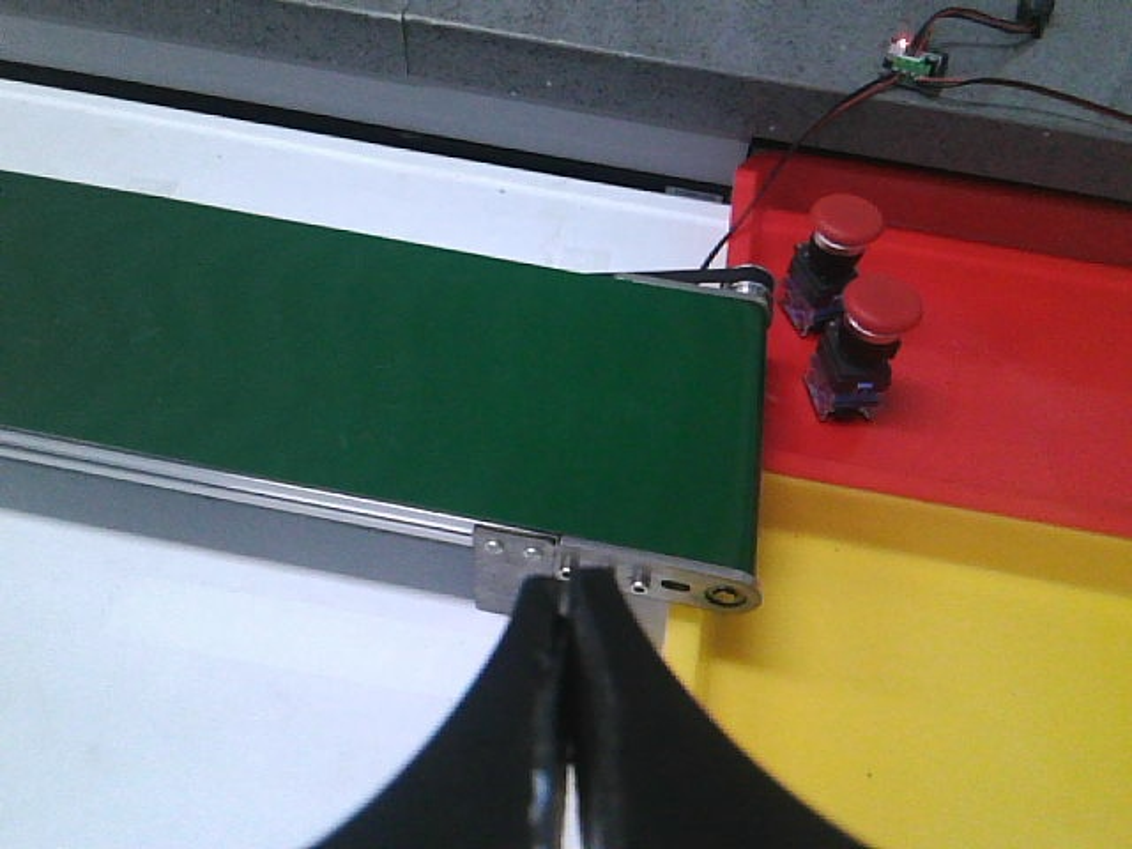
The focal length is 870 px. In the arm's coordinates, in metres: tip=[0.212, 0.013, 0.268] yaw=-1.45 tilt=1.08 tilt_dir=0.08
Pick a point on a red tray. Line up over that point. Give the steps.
Red tray: at (1003, 416)
Going straight down, the gripper lands: below the picture
Gap right in the picture: about 0.254 m
Gap up in the picture: about 0.256 m
Picture right, in the arm's axes = (cos(yaw), sin(yaw)) = (cos(-1.45), sin(-1.45)) = (0.121, -0.993)
Picture up, in the arm's axes = (-sin(yaw), cos(yaw)) = (0.993, 0.121)
Move = gap right * picture right + gap up * picture up = 0.254 * (0.121, -0.993) + 0.256 * (0.993, 0.121) = (0.285, -0.221) m
Goal = tip + move = (0.212, 0.013) + (0.285, -0.221) = (0.497, -0.208) m
Length of the move = sqrt(0.285^2 + (-0.221)^2) = 0.361 m
Already lined up (within 0.02 m)? 0.361 >= 0.02, so no
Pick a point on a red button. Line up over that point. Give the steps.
Red button: at (846, 220)
Going straight down, the gripper lands: below the picture
Gap right in the picture: about 0.158 m
Gap up in the picture: about 0.319 m
Picture right, in the arm's axes = (cos(yaw), sin(yaw)) = (cos(-1.45), sin(-1.45)) = (0.121, -0.993)
Picture up, in the arm's axes = (-sin(yaw), cos(yaw)) = (0.993, 0.121)
Move = gap right * picture right + gap up * picture up = 0.158 * (0.121, -0.993) + 0.319 * (0.993, 0.121) = (0.336, -0.118) m
Goal = tip + move = (0.212, 0.013) + (0.336, -0.118) = (0.548, -0.105) m
Length of the move = sqrt(0.336^2 + (-0.118)^2) = 0.356 m
Already lined up (within 0.02 m)? 0.356 >= 0.02, so no
